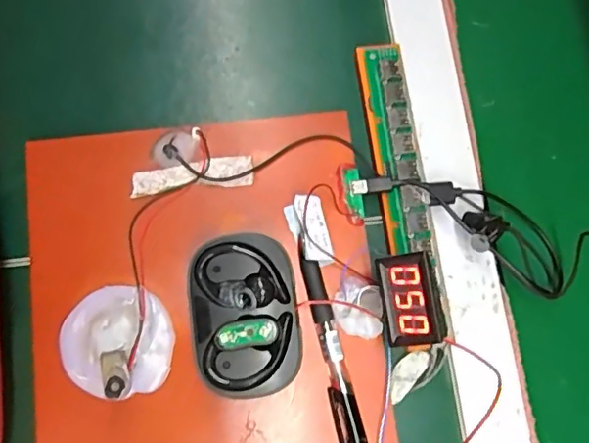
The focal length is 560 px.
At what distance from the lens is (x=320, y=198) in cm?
35.0

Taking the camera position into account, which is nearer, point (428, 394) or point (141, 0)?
point (428, 394)

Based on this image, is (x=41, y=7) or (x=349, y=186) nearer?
(x=349, y=186)

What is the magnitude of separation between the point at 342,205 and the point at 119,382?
0.165 meters

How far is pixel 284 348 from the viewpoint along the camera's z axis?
308 mm

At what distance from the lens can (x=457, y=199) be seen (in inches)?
14.28

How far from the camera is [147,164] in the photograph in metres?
0.349

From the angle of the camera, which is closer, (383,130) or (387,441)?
(387,441)

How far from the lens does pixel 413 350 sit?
1.133 feet

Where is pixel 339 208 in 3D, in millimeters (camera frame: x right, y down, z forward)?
(28, -8, 352)

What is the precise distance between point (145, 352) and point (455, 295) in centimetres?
19.4

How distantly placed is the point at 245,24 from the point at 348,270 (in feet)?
0.629

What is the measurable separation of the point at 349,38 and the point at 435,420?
26.2 centimetres

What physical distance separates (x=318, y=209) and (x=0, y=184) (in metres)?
0.205

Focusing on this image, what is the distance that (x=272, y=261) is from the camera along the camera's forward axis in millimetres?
318

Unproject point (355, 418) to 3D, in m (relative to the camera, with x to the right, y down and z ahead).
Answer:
(0.035, 0.111, 0.319)

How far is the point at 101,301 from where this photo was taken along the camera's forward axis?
330 millimetres

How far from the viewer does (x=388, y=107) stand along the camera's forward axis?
364 millimetres

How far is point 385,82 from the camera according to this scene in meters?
0.367

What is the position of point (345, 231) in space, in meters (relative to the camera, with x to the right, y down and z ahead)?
(0.032, 0.006, 0.351)

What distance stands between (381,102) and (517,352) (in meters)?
0.180

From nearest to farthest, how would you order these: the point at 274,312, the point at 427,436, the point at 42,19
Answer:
1. the point at 274,312
2. the point at 427,436
3. the point at 42,19

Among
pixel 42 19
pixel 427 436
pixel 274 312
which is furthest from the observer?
pixel 42 19
